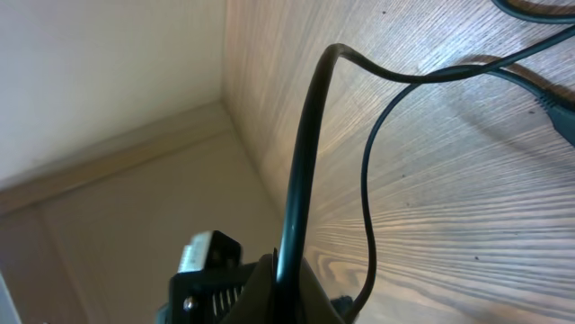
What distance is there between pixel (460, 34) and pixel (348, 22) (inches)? Just about 5.3 in.
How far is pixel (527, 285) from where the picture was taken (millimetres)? The depth is 265 mm.
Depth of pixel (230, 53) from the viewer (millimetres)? 728 mm.
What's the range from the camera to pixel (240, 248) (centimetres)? Looks like 27.5 cm.
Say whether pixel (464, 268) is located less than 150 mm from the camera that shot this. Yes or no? No
